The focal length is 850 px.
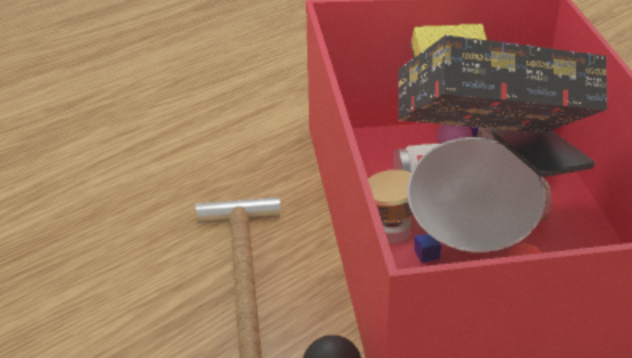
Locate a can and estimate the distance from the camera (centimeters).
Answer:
(391, 195), 114.3 centimeters

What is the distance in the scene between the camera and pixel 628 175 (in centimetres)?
111.2

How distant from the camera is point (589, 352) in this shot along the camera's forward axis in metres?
0.885

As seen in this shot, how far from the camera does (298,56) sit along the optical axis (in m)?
1.591

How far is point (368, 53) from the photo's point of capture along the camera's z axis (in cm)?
131.4

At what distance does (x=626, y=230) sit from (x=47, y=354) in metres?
0.747

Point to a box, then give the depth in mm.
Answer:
[501, 85], 940 mm

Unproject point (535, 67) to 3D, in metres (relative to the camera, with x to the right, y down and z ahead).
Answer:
(0.249, -0.127, 0.953)

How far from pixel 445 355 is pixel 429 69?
327 mm

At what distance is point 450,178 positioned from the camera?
1137 mm

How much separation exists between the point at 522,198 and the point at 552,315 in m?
0.285

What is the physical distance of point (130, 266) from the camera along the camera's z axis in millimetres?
1131

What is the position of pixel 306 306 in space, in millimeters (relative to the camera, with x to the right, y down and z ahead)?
(-11, 157, 1062)

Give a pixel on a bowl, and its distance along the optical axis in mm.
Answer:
(476, 195), 1125 mm

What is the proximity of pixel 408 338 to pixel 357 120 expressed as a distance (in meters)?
0.606

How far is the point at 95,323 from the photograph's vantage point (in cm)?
104.8

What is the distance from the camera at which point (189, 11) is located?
1738 mm
